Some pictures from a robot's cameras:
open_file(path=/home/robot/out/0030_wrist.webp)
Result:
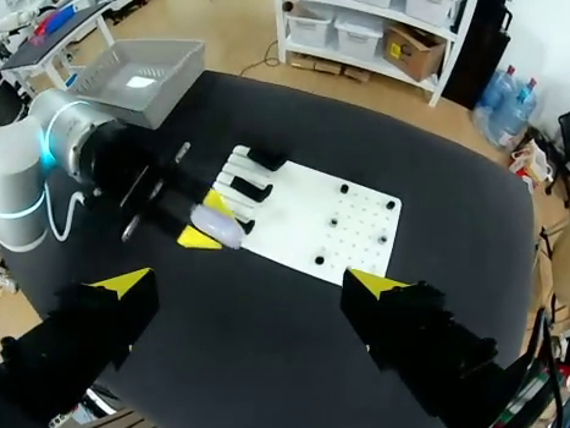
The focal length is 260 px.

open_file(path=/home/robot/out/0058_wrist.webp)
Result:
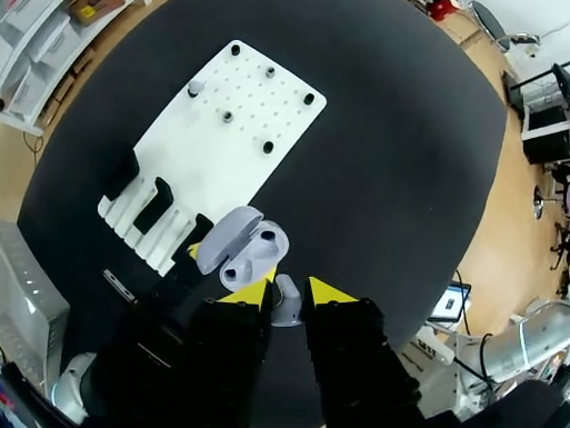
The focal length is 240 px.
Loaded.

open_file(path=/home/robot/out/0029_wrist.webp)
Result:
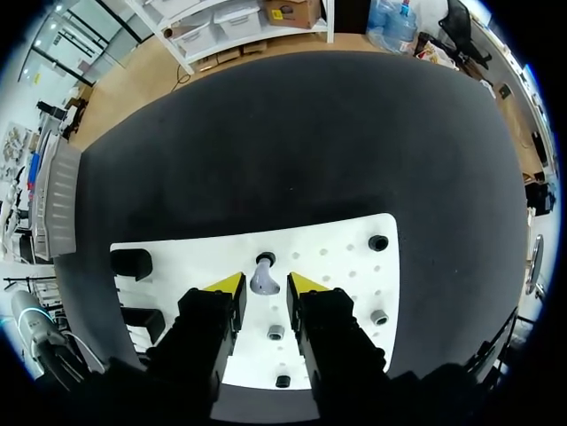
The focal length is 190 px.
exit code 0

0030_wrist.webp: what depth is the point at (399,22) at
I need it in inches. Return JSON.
{"answer_in": 46.6}
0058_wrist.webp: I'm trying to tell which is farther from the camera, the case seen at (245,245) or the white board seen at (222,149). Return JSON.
{"answer": "white board"}
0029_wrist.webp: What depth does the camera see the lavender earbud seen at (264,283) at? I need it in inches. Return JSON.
{"answer_in": 3.7}
